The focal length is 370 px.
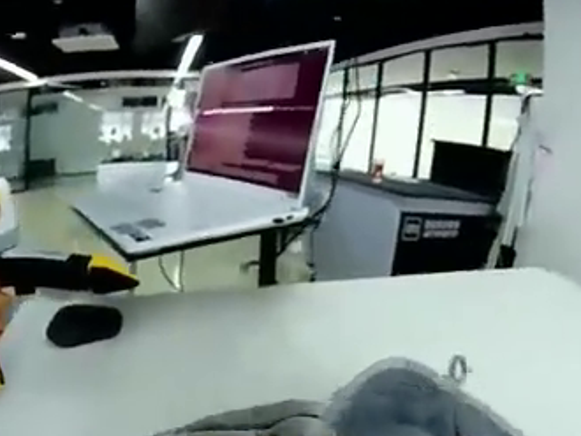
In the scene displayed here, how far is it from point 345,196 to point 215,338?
2239 mm

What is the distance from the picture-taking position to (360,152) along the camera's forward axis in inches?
219.58

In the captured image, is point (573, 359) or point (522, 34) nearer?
point (573, 359)

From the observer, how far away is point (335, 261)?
105.65 inches

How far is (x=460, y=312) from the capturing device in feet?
1.767

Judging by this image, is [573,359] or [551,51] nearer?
[573,359]

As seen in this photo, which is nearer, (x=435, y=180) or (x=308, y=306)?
(x=308, y=306)

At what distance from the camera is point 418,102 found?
4428mm

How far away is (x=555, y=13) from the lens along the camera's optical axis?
188.3 cm

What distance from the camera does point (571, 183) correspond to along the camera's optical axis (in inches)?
77.24

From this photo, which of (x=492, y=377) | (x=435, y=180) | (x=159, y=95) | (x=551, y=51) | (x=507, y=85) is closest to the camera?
(x=492, y=377)

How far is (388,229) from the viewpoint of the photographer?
2.185 meters

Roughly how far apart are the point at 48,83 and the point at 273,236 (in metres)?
5.862

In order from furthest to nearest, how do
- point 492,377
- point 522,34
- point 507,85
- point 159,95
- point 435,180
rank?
1. point 159,95
2. point 435,180
3. point 507,85
4. point 522,34
5. point 492,377

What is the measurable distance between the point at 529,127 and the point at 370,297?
2227 millimetres

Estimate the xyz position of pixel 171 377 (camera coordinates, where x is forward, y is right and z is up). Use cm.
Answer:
(32.9, -11.8, -15.4)

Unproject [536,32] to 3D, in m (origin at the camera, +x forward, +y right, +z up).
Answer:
(2.540, 2.179, 1.794)

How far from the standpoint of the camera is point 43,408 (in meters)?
0.248

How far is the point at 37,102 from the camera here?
4.655 meters

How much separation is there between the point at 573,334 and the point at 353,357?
0.413 meters

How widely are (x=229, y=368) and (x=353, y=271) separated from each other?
2205mm

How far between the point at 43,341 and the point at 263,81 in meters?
0.490

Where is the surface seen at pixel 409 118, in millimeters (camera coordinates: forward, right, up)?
(4591, 1529, 1334)
